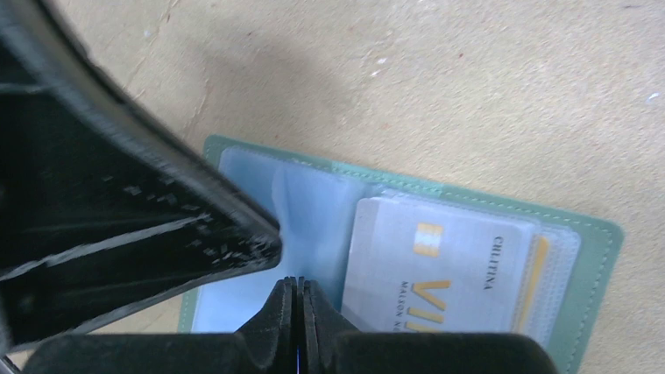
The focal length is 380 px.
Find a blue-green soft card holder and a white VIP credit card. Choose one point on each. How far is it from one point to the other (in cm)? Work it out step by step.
Blue-green soft card holder: pixel (599, 232), depth ≈ 12.9 cm
White VIP credit card: pixel (440, 256), depth ≈ 13.0 cm
Difference in the image plane ≈ 5.5 cm
Depth difference = 13.0 − 12.9 = 0.1 cm
Total distance = √(difference in the image plane² + depth difference²) = √(5.5² + 0.1²) = 5.5 cm
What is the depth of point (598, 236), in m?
0.129
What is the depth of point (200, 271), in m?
0.119
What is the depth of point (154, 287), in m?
0.110
